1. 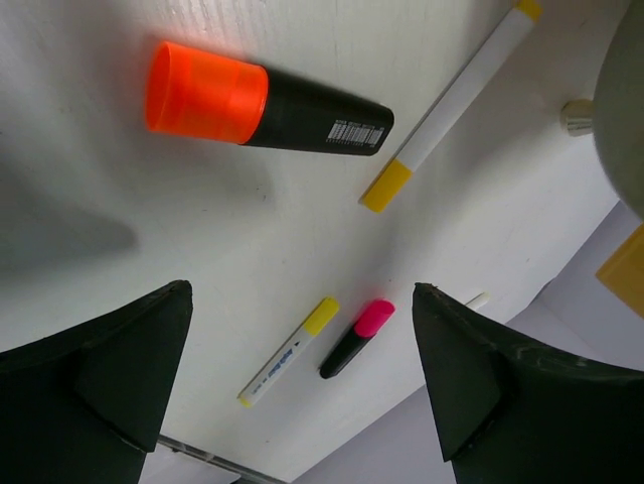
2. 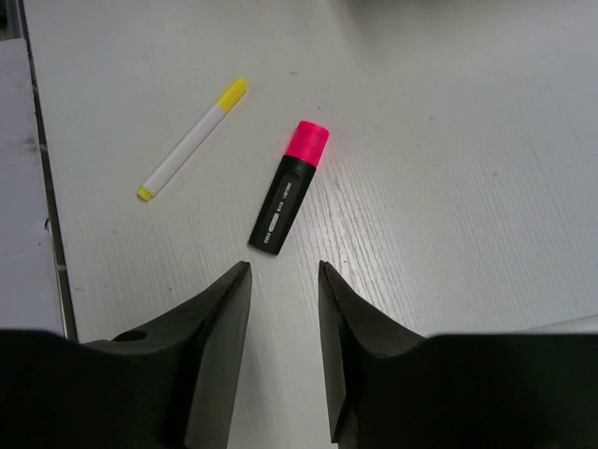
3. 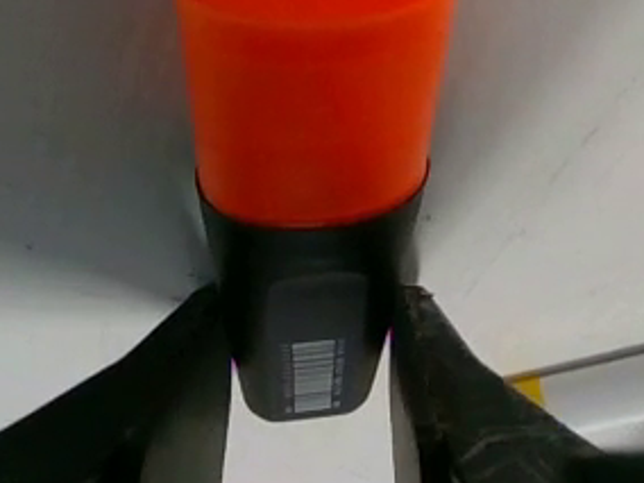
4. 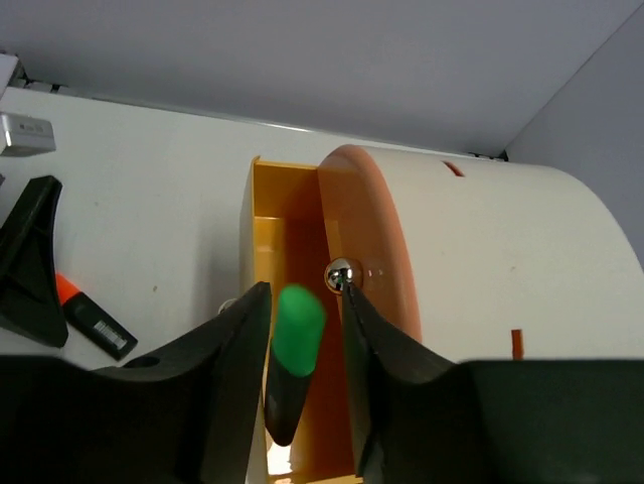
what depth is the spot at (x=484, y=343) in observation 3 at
17.0 centimeters

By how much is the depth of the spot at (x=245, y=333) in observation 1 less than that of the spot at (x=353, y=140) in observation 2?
4.1 centimeters

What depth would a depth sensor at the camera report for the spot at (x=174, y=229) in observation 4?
44.1 centimeters

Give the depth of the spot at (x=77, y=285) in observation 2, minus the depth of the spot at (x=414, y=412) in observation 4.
21.1 centimeters

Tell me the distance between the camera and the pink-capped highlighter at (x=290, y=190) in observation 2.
27.2 centimeters

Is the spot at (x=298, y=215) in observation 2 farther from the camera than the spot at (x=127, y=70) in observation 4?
nope

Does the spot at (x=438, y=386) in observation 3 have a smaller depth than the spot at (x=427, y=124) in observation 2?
yep

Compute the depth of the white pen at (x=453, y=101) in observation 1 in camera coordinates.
19.8 centimeters

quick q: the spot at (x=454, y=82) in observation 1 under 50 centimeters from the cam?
yep

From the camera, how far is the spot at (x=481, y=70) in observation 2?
32.4 centimeters

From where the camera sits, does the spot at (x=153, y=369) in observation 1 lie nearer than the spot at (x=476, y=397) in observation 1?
nope

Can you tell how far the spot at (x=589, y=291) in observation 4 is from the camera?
22.0 centimeters

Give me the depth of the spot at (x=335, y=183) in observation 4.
26.3 centimeters

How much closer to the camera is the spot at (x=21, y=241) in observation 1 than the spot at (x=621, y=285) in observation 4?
9.9 centimeters

